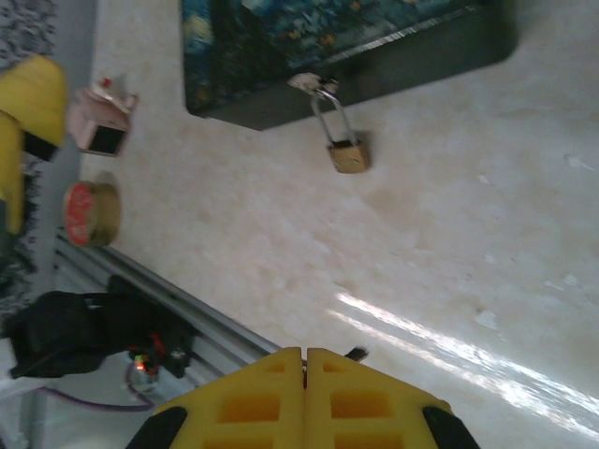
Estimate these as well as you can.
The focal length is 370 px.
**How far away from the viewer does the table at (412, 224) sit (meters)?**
0.285 m.

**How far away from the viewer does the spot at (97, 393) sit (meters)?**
0.586 m.

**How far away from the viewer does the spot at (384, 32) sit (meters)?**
0.206 m.

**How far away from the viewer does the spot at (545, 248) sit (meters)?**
0.234 m.

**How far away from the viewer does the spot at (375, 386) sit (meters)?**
0.071 m.

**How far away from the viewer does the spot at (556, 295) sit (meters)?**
0.230 m.

